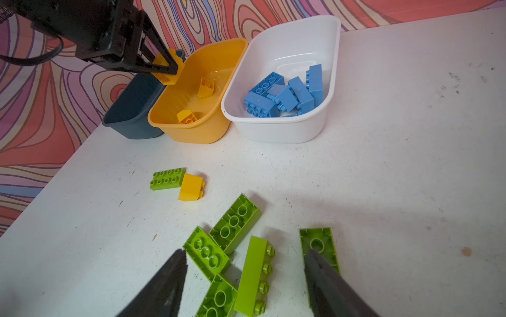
Operator: How much lateral travel brings the tool tip in line with the sixth green brick at column 166, row 178? In millimetres, please. No need to be exact.
Robot: left by 131
Operator: Where's the loose yellow brick at column 191, row 186 relative to the claw, left or right?
Robot: left
Operator: Estimate the distance between the camera and the sixth green brick at column 166, row 178. In millimetres, please. No need to be exact. Number only.
Robot: 314
Operator: Going 79 millimetres along the direction the fingers point: short of the loose yellow brick at column 191, row 186 still? Answer yes or no.
Robot: yes
